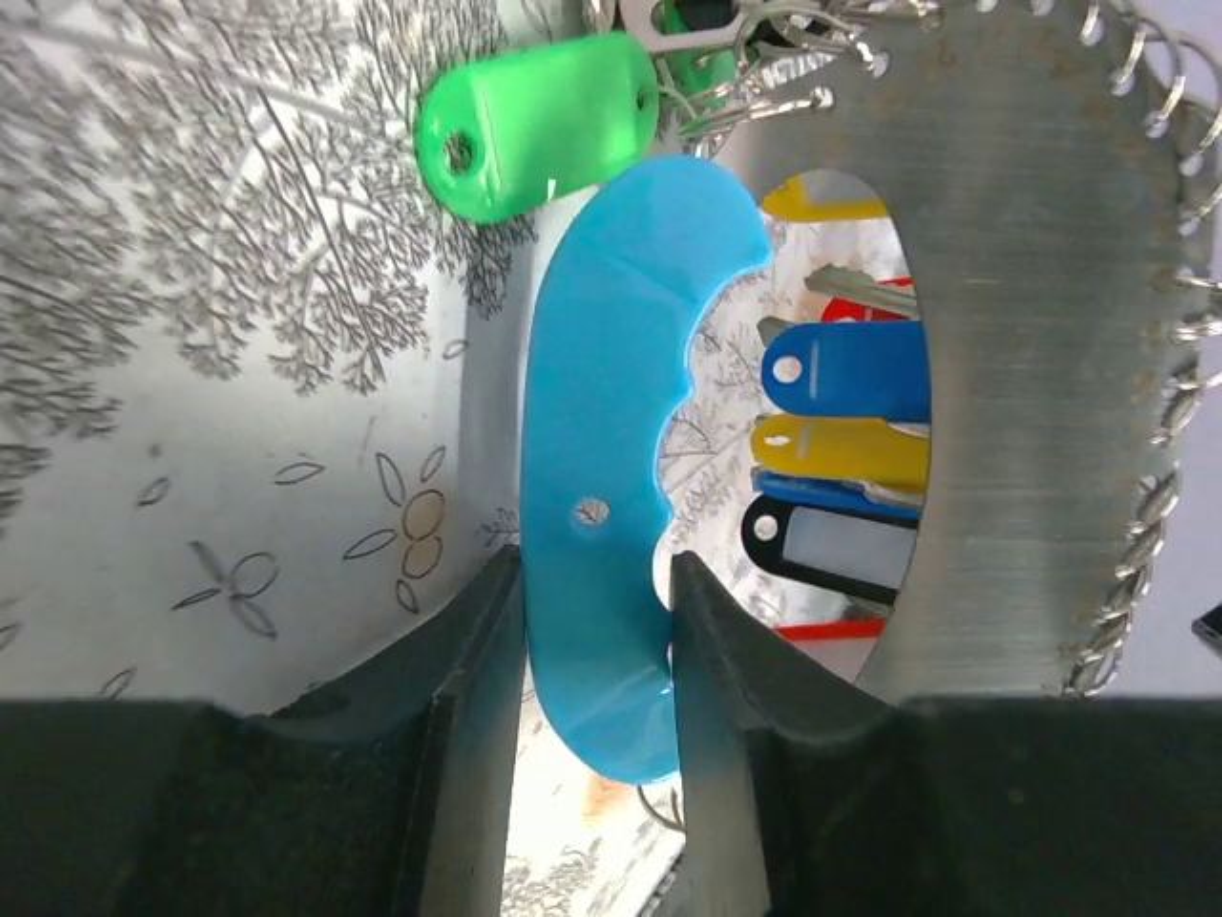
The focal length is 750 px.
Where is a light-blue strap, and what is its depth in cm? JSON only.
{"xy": [638, 268], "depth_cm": 12.5}
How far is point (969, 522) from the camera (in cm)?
15.0
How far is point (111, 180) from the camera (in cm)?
7.3
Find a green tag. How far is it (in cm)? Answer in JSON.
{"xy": [524, 128], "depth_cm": 11.0}
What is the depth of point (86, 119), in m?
0.070
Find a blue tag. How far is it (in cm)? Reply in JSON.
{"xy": [825, 367], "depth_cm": 15.9}
